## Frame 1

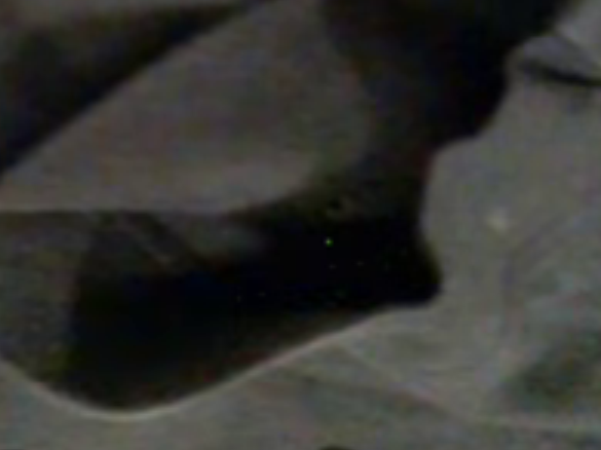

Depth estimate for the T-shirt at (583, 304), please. 0.144 metres
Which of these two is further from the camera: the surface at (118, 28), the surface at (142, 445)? the surface at (142, 445)
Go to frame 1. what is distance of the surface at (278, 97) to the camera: 0.130 metres
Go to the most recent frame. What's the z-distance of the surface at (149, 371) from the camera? 0.138 metres
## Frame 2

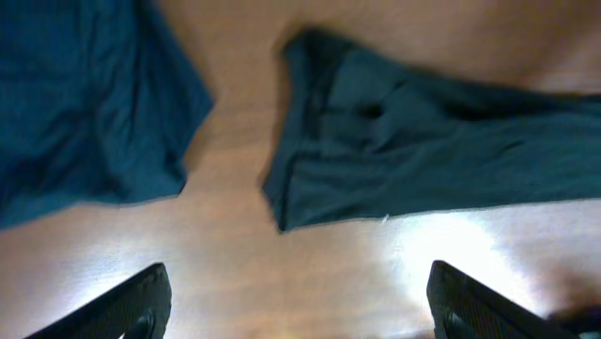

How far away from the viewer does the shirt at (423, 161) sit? 0.344 metres
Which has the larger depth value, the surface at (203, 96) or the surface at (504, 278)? the surface at (504, 278)
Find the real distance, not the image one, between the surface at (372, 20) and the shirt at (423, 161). 0.160 metres
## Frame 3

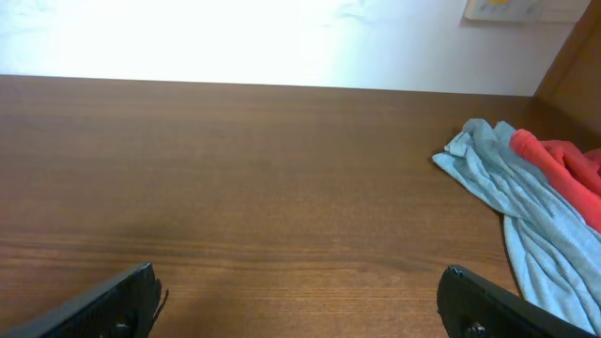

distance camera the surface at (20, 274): 0.256 metres
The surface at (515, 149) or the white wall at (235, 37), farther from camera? the white wall at (235, 37)
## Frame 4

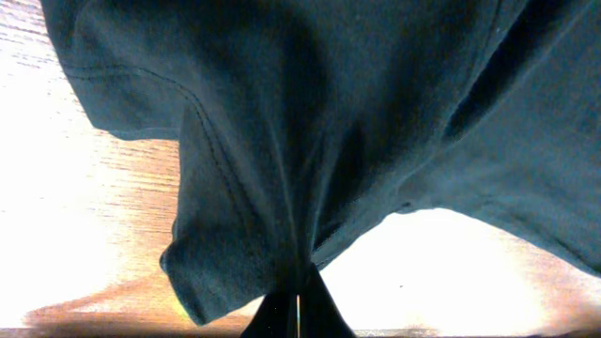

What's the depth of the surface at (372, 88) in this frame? 0.119 metres
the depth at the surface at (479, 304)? 0.248 metres
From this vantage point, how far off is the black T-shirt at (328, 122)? 0.118 metres
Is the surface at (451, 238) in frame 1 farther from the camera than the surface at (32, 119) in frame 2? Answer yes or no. no
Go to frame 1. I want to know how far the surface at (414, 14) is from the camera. 0.130 metres
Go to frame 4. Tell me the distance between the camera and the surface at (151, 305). 0.186 metres
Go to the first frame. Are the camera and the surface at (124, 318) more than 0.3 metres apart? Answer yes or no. no
